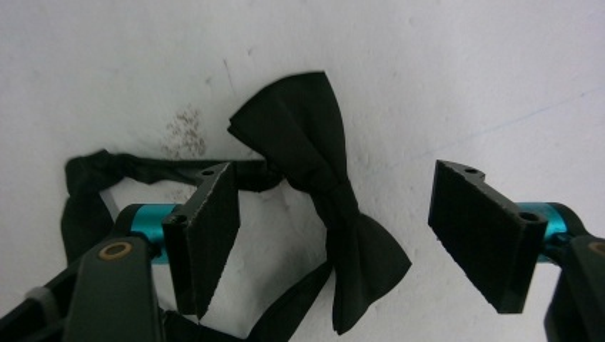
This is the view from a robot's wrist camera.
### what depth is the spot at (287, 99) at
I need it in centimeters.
10.3 cm.

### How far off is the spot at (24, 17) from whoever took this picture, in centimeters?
11.7 cm.

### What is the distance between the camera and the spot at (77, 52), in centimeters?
11.9 cm.

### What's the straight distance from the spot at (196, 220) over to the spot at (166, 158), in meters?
0.066 m.

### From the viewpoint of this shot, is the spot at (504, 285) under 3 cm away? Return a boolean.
False

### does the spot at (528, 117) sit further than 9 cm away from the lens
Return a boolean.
True

